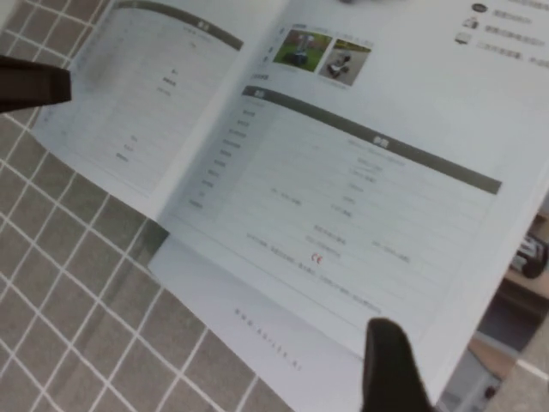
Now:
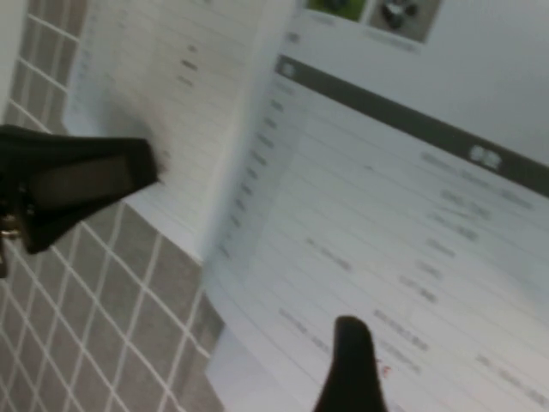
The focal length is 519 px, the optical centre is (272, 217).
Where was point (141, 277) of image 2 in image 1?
[87, 221]
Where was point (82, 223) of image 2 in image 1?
[30, 183]
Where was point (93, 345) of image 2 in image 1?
[25, 278]
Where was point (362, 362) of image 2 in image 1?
on the gripper
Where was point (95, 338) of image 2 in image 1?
[28, 272]
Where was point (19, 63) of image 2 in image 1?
out of view
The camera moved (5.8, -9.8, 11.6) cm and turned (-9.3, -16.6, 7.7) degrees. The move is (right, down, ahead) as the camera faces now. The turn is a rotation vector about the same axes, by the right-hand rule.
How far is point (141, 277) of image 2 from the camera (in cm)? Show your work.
In image 1: (87, 221)
Lens distortion: small
Corrected for the turn = (87, 221) rotated by (9.3, 16.6, -7.7) degrees = (240, 152)
Parallax in y = 152 − 277 = -125 px
Pixels from centre = 152 − 217 = -65 px
Depth = (focal length × move down − pixels from centre × move ahead) ÷ parallax = (519 × (-9.8) − (-65) × 11.6) ÷ (-125) = (-5086.2 − (-754)) ÷ (-125) = -4332.2 ÷ (-125) = 34.7 cm
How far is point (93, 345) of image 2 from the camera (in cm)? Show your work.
In image 1: (25, 278)
Lens distortion: small
Corrected for the turn = (25, 278) rotated by (9.3, 16.6, -7.7) degrees = (196, 212)
Parallax in y = 212 − 345 = -133 px
Pixels from centre = 212 − 217 = -5 px
Depth = (focal length × move down − pixels from centre × move ahead) ÷ parallax = (519 × (-9.8) − (-5) × 11.6) ÷ (-133) = (-5086.2 − (-58)) ÷ (-133) = -5028.2 ÷ (-133) = 37.8 cm
